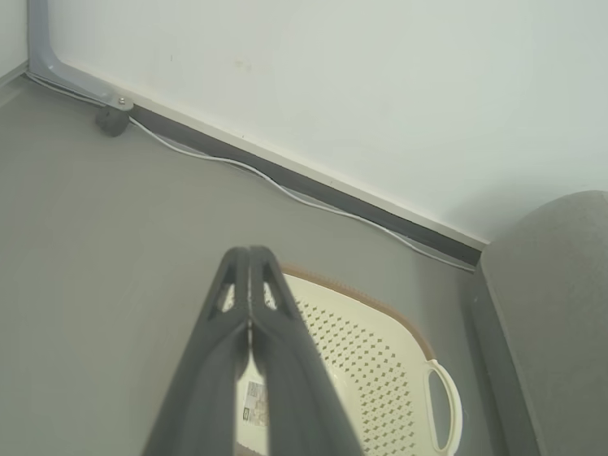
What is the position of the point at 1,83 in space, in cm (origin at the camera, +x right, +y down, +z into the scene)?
(-55.1, -26.7, 66.0)

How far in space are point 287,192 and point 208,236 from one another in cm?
25.0

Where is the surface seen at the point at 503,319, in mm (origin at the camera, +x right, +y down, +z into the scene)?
(338, 154, 710)

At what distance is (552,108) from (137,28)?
771mm

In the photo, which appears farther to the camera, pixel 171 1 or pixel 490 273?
pixel 490 273

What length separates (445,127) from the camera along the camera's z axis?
2.620 feet

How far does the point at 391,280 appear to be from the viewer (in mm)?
856

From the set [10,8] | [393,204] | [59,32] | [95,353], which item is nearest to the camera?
[95,353]

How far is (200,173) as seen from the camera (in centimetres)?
82.0

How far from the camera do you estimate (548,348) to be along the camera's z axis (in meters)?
0.609

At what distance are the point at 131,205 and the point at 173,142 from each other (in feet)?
0.725

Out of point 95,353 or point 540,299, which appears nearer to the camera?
point 95,353

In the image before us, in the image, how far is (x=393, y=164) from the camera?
34.24 inches

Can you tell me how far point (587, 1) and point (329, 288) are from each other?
23.06 inches

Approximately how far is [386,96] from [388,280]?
36.7 cm

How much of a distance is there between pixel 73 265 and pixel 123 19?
467 millimetres

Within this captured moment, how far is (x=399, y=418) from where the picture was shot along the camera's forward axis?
53.0 cm

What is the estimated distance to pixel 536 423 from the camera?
0.575 metres

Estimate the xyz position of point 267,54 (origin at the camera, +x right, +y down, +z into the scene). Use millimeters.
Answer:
(-64, -320, 728)

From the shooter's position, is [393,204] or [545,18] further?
[393,204]

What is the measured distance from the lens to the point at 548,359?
1.974ft

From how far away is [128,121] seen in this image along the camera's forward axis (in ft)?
2.705

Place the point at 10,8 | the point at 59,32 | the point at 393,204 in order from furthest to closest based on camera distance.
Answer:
the point at 393,204 > the point at 59,32 > the point at 10,8
